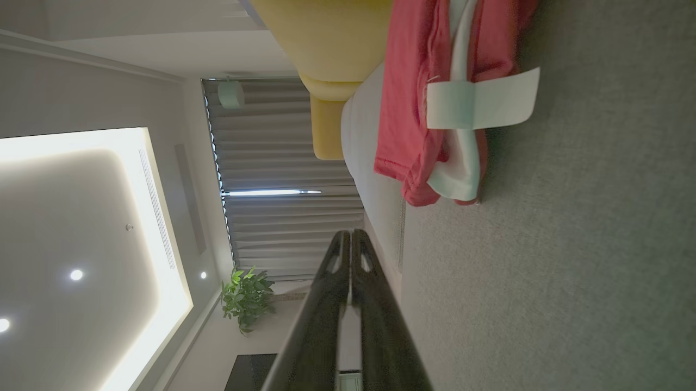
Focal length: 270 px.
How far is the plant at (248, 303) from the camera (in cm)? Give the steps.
Physical size ≈ 72.0 cm
Opposite edges: (246, 274), (250, 331)
Size in pixels = √((250 - 246)² + (331 - 274)²) = 57 px
Depth = focal length · physical size / size in pixels = 270 · 72.0 / 57 = 341.1 cm
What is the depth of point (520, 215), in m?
0.15
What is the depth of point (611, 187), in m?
0.11
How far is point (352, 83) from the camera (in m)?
1.53
